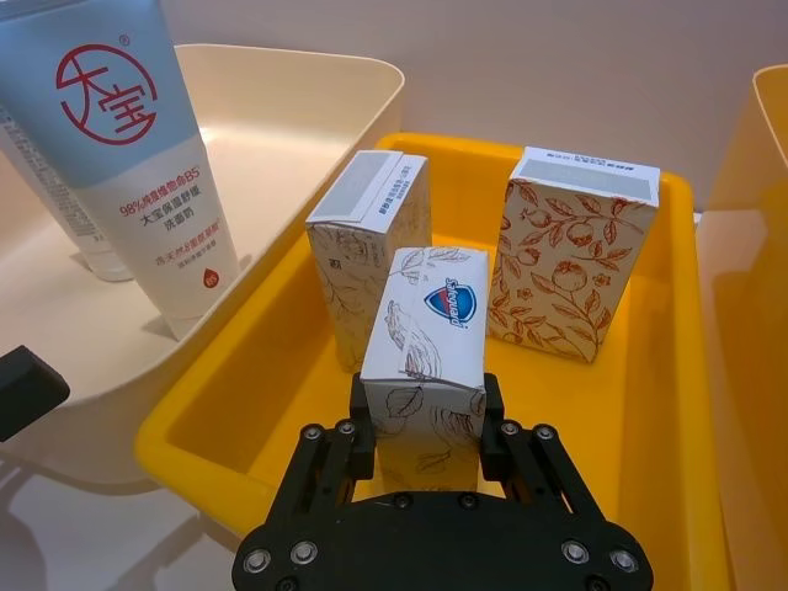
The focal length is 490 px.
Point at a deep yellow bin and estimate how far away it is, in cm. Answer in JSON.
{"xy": [631, 418], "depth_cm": 22.4}
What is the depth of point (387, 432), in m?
0.15
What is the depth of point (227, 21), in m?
0.42
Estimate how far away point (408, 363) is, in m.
0.14
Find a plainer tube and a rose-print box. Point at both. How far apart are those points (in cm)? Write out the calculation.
Plainer tube: pixel (91, 80), depth ~ 19.0 cm
Rose-print box: pixel (579, 212), depth ~ 20.8 cm
Gap across the image ~ 20.6 cm
Depth gap = 20.8 - 19.0 = 1.8 cm
Straight-line distance = sqrt(gap across the image**2 + depth gap**2) = sqrt(20.6**2 + 1.8**2) = 20.7 cm
